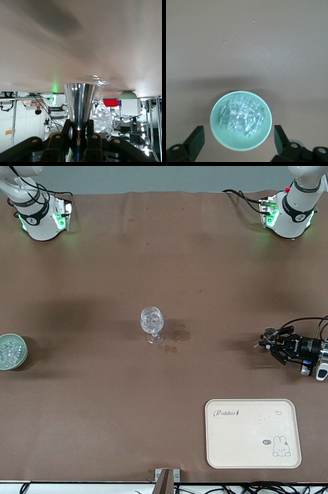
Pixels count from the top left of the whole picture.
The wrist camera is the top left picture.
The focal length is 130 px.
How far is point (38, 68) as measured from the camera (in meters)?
0.312

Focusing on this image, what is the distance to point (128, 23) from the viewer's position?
0.132 metres

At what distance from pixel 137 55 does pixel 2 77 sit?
0.414m

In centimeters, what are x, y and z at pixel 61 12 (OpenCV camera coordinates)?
(-1.7, -6.2, 11.9)

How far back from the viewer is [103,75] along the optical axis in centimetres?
39.0

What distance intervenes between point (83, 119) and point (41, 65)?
0.644ft

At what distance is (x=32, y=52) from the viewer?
0.215 m

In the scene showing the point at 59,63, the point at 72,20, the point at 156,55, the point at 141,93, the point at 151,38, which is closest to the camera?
the point at 72,20

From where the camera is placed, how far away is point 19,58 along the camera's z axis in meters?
0.244

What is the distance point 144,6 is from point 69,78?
0.345 metres

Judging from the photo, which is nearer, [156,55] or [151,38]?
[151,38]

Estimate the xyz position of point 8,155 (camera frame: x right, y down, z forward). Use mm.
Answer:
(-51, 53, 94)

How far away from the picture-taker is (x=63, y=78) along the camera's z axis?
43.1 cm

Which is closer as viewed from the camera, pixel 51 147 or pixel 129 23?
pixel 51 147

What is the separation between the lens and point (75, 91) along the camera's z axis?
134 millimetres

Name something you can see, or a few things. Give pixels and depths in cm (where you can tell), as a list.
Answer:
- clear stemmed glass [100, 114]
- small silver metal cup [79, 103]: 13.3 cm

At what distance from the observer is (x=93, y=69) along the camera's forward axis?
318 millimetres

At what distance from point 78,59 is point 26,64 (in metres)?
0.118
